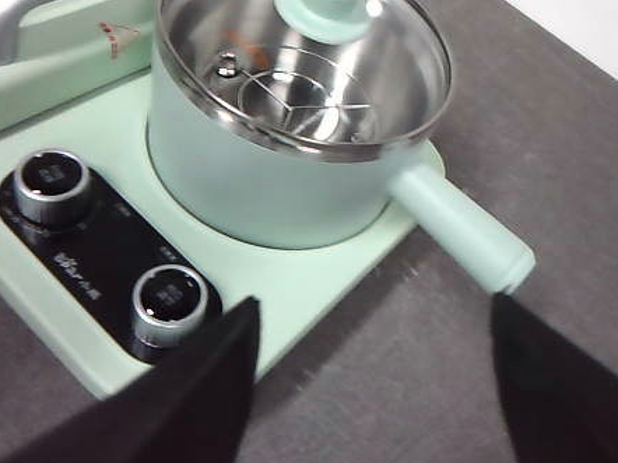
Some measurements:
[request] Is the lid seen at x=290, y=11 at a distance of less than 10 cm from the tips of the gripper fingers?
[reply] No
[request] is the uncovered steamer pot seen at x=302, y=72 on the gripper's right side
[reply] No
[request] How far does the arm still need to advance before the fingertips are even with the uncovered steamer pot seen at x=302, y=72?
[reply] 27.1 cm
